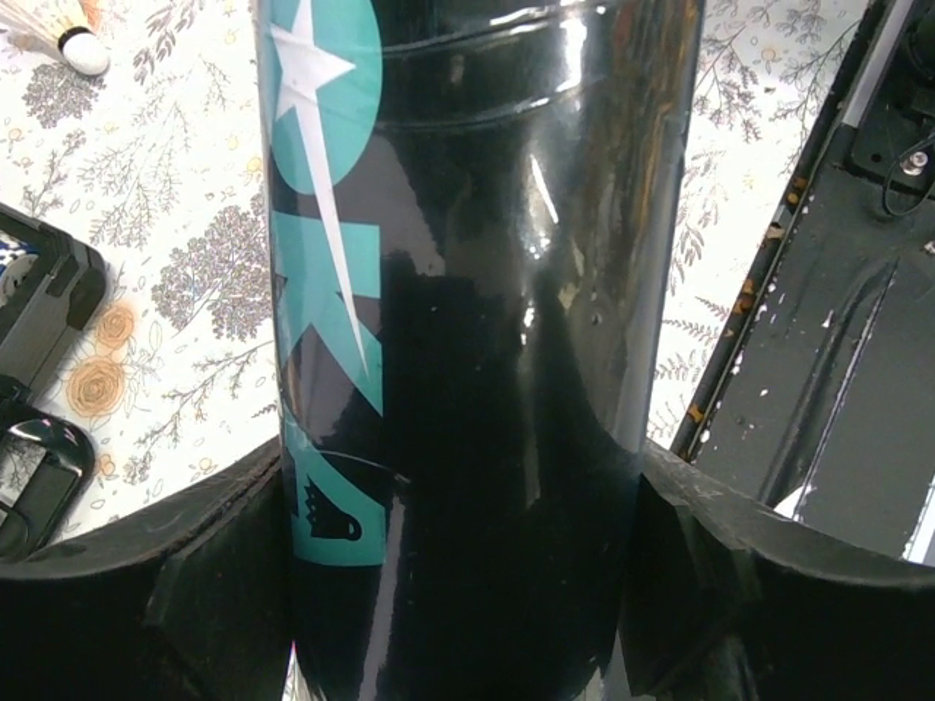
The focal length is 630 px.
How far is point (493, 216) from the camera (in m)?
0.074
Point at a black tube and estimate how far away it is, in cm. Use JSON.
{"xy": [493, 116], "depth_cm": 7.1}
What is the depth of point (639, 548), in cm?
7.5
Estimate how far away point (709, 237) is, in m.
0.388
